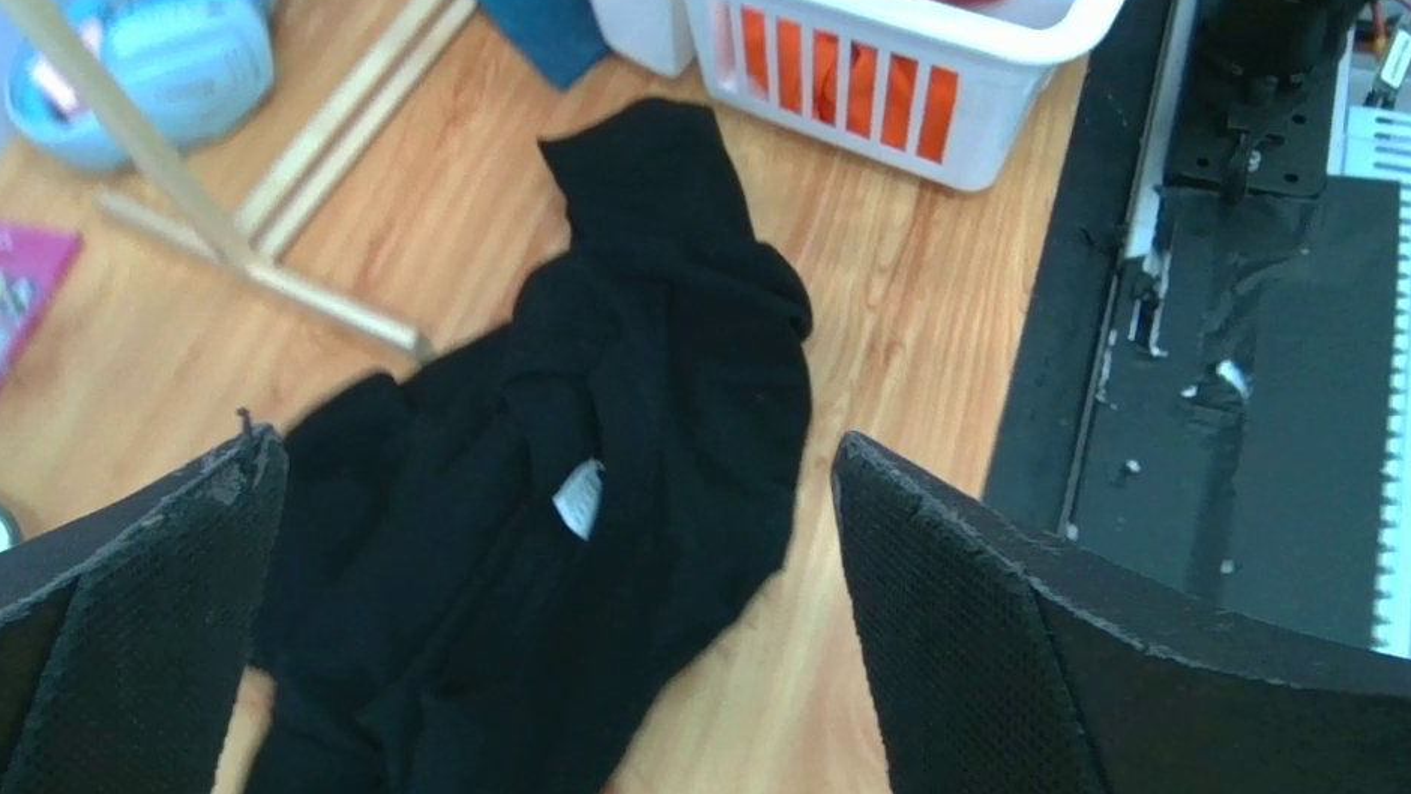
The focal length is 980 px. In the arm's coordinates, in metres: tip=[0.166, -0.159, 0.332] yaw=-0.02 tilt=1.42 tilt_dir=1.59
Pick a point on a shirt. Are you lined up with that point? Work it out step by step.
Shirt: at (581, 439)
Spot straight below the gripper: (734, 761)
Gap right in the image ≈ -0.052 m
Gap up in the image ≈ 0.127 m
Image right, in the arm's axes = (cos(yaw), sin(yaw)) = (cos(-0.02), sin(-0.02)) = (1.000, -0.020)
Image up, in the arm's axes = (-sin(yaw), cos(yaw)) = (0.020, 1.000)
Move = gap right × image right + gap up × image up = -0.052 × (1.000, -0.020) + 0.127 × (0.020, 1.000) = (-0.049, 0.128) m
Goal = tip + move = (0.166, -0.159) + (-0.049, 0.128) = (0.117, -0.031) m
Distance to move = √((-0.049)² + 0.128²) = 0.137 m
Lined up (within 0.02 m)? 0.137 ≥ 0.02, so no
